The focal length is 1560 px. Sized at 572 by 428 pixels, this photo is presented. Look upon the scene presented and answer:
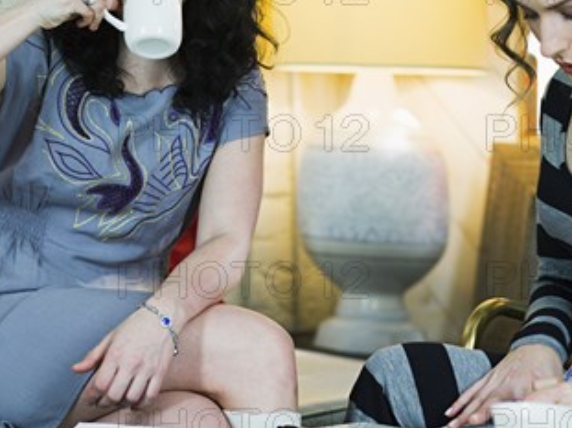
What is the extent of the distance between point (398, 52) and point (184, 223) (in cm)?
170

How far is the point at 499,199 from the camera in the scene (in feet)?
12.5

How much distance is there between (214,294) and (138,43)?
0.34 m

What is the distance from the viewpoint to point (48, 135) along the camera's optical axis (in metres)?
1.98

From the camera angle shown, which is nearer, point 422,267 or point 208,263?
point 208,263

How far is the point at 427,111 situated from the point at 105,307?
2371 millimetres

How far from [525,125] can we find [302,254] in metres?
0.70

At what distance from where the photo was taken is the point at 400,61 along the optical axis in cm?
371

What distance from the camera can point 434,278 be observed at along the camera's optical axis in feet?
13.7

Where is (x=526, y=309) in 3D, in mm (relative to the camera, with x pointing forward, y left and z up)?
(2108, -326, -129)

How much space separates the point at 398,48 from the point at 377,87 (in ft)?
0.66

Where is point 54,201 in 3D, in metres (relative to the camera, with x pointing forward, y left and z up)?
(2.00, 0.30, 0.02)

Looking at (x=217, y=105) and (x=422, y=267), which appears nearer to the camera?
(x=217, y=105)

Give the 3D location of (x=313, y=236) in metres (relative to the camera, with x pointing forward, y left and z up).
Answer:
(3.83, -0.07, -0.05)

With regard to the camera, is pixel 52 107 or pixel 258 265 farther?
pixel 258 265

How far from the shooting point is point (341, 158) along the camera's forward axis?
3778 millimetres

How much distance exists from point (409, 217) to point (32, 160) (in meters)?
1.89

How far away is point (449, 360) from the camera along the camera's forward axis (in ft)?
6.32

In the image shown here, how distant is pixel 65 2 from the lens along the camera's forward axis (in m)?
1.83

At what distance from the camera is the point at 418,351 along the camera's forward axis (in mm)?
1931

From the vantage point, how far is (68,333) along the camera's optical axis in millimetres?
1897
